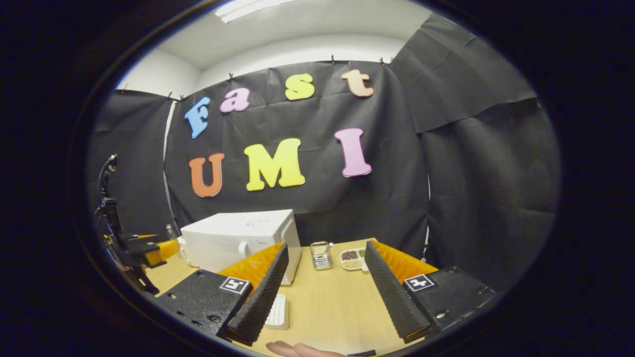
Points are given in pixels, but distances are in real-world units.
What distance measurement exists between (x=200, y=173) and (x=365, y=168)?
1.051 meters

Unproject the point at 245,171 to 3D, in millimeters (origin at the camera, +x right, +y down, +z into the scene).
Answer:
(-454, -69, 872)

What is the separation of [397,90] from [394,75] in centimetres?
18.2

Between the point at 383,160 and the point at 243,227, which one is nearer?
the point at 243,227

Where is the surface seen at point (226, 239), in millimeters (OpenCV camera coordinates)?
(-303, 211, 412)

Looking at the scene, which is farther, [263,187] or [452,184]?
[263,187]

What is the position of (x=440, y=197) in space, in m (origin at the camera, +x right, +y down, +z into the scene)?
(0.629, 0.090, 0.655)

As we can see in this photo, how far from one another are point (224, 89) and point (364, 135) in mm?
1087

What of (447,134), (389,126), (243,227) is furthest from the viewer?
(389,126)

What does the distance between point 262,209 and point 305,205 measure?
10.38 inches

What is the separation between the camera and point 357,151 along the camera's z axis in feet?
2.678

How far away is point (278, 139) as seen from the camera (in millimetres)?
861

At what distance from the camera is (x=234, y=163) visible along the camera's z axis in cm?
86.7

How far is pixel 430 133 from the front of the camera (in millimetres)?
656

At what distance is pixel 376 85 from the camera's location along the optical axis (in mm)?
797

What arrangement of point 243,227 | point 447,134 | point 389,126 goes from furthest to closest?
point 389,126, point 447,134, point 243,227

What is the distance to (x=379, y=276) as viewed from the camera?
0.316ft

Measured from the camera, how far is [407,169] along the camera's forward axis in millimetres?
791

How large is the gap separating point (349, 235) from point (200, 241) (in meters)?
0.743

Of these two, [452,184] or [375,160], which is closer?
[452,184]

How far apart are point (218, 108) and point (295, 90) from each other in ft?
1.876

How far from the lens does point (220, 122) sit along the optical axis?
84.4cm

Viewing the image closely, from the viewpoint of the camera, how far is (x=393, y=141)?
2.662 feet
